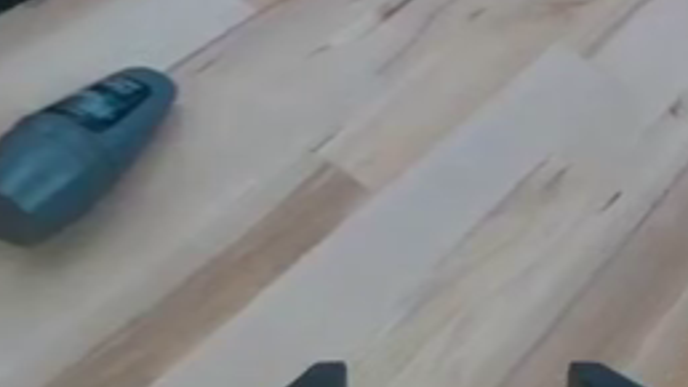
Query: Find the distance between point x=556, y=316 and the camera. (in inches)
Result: 13.8 inches
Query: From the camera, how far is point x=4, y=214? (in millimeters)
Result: 339 millimeters
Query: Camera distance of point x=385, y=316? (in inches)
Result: 13.8 inches
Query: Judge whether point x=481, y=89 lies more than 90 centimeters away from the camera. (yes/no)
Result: no
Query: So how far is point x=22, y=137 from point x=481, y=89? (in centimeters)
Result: 21.9 centimeters
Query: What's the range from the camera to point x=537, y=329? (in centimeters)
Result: 34.5 centimeters
